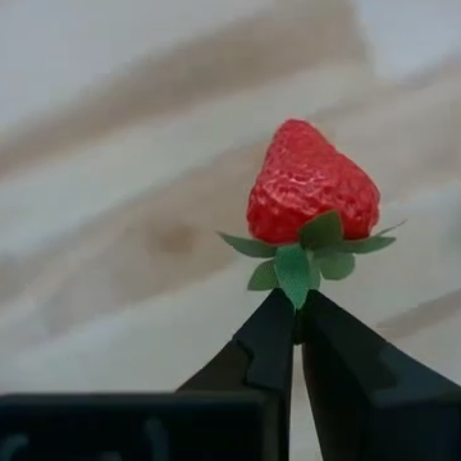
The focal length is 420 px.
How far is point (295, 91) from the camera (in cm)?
21.3
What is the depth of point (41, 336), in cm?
23.1
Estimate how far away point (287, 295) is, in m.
0.102
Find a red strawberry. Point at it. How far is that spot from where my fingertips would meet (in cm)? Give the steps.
Where the fingertips would meet: pixel (295, 306), depth ≈ 11.0 cm
Red strawberry: pixel (311, 183), depth ≈ 9.9 cm
Forward = object depth - fingertip depth = 9.9 - 11.0 = -1.1 cm
Right of the fingertips ≈ 0.3 cm
Down from the fingertips ≈ -3.1 cm
Total distance = sqrt(forward^2 + right^2 + down^2) = sqrt((-1.1)^2 + 0.3^2 + (-3.1)^2) = 3.3 cm
